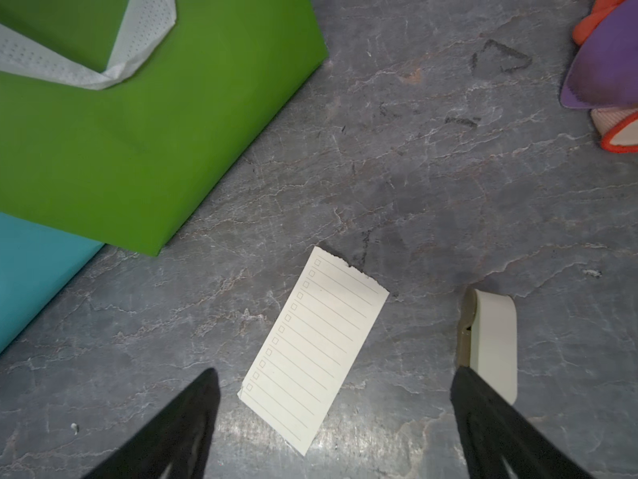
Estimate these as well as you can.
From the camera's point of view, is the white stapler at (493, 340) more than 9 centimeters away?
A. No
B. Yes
B.
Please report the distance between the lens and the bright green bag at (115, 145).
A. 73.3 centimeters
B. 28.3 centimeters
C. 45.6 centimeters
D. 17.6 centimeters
D.
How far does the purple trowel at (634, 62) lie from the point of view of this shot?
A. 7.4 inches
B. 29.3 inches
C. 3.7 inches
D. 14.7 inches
A.
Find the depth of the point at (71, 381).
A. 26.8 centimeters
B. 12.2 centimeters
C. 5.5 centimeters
A.
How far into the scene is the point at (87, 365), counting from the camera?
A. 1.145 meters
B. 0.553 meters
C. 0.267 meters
C.
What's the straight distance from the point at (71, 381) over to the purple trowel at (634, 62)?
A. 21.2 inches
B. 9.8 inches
A.
